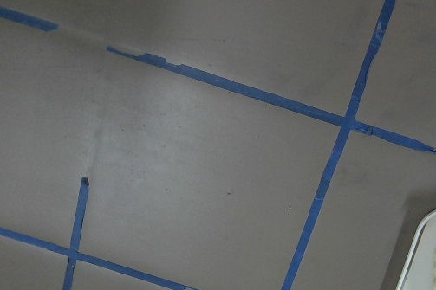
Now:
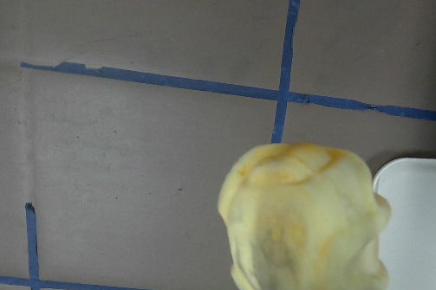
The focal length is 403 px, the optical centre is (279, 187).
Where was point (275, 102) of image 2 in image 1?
[338, 128]
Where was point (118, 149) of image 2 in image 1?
[178, 144]
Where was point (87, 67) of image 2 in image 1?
[167, 61]
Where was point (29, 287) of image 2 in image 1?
[66, 257]
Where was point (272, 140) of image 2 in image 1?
[328, 164]
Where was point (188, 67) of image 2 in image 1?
[262, 78]
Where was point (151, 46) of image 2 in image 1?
[231, 52]
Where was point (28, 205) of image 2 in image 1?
[83, 180]
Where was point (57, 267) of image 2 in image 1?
[97, 244]
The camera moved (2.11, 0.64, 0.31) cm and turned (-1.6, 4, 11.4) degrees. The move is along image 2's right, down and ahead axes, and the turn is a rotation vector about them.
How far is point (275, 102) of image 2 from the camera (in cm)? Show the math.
Same point in image 1: (338, 128)
Lens distortion: small
Corrected for the turn = (338, 128) rotated by (1.6, -4, -11.4) degrees = (296, 109)
Shift in x = 296 - 275 = 21 px
Pixels from centre = 296 - 279 = 17 px
Depth = (focal length * move right - pixels from centre * move ahead) / shift = (403 * 2.11 - 17 * 0.31) / 21 = (850.33 - 5.27) / 21 = 845.06 / 21 = 40.2 cm
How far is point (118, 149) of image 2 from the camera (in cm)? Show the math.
Same point in image 1: (178, 144)
Lens distortion: small
Corrected for the turn = (178, 144) rotated by (1.6, -4, -11.4) degrees = (140, 156)
Shift in x = 140 - 118 = 22 px
Pixels from centre = 140 - 279 = -139 px
Depth = (focal length * move right - pixels from centre * move ahead) / shift = (403 * 2.11 - (-139) * 0.31) / 22 = (850.33 - (-43.09)) / 22 = 893.42 / 22 = 40.6 cm
